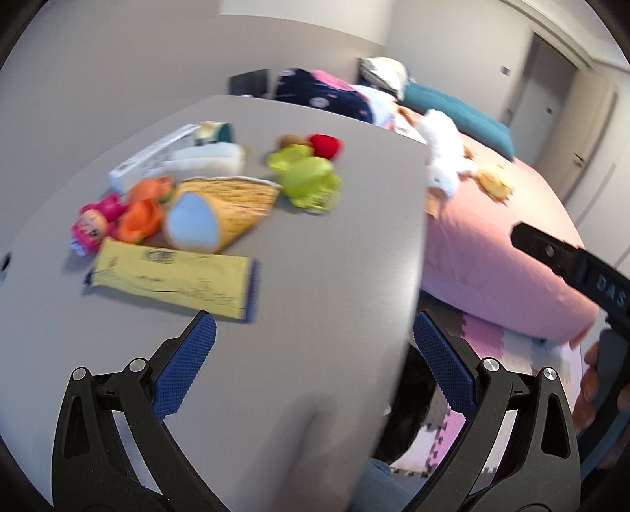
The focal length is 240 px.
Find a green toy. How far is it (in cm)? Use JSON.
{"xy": [307, 177], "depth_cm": 21.8}
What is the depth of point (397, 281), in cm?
19.0
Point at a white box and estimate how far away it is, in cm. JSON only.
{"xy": [154, 158], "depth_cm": 23.0}
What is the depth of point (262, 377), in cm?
13.1
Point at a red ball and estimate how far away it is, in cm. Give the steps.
Pixel: (325, 146)
Edges: (308, 142), (341, 151)
Size in the image = √((341 − 308)² + (151 − 142)²) = 34 px
Physical size ≈ 4.1 cm
Depth = focal length × physical size ÷ size in the image = 240 × 4.1 ÷ 34 = 28.9 cm
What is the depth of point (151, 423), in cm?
3.8
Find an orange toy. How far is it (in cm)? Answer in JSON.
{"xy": [144, 209], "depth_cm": 17.2}
